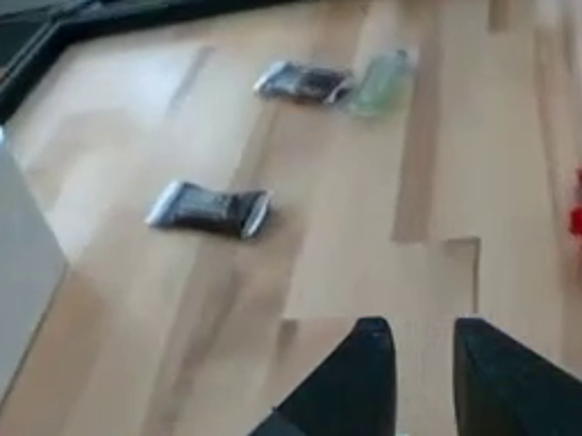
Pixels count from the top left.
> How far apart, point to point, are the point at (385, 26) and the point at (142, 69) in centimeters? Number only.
19.1
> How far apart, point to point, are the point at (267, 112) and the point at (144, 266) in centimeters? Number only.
13.5
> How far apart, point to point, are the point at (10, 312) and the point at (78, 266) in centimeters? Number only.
5.7
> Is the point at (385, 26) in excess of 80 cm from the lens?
No.
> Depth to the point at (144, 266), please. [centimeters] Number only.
39.1
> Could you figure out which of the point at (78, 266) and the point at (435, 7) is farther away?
point at (435, 7)
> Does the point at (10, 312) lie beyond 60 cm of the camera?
No.
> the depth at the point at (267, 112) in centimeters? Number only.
46.9
